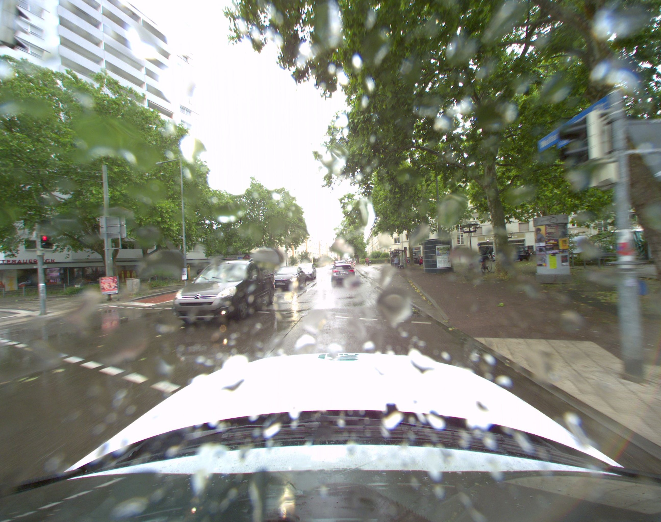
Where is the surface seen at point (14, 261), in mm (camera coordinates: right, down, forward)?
(-36680, 261, 28329)

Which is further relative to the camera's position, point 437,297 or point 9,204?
point 9,204

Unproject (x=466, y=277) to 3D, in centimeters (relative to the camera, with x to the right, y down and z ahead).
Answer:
(806, 107, 1518)

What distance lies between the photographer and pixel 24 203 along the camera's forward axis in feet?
61.7

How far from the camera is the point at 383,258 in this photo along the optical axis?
5952 cm

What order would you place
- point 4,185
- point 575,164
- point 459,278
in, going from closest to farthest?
point 575,164 < point 459,278 < point 4,185

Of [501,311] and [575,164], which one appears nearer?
[575,164]

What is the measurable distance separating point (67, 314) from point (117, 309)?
10.4 ft

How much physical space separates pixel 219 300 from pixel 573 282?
13011mm

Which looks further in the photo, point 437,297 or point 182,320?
point 437,297

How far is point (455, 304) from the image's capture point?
7306 mm

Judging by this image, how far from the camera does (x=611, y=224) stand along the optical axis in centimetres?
298

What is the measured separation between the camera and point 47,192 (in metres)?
19.7

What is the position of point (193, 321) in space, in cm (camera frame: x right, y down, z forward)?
(-354, 154, 619)

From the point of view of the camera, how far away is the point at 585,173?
3.17 meters

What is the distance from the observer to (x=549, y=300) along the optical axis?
7.11m

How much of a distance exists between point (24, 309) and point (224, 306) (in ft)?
39.4

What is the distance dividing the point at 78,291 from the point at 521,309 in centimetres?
3112

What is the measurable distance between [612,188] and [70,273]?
50145mm

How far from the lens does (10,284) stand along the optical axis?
29.1 m

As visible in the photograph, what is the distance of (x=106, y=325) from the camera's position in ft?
40.8

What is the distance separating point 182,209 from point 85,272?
25.4 metres

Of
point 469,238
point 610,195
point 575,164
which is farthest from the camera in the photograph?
point 469,238
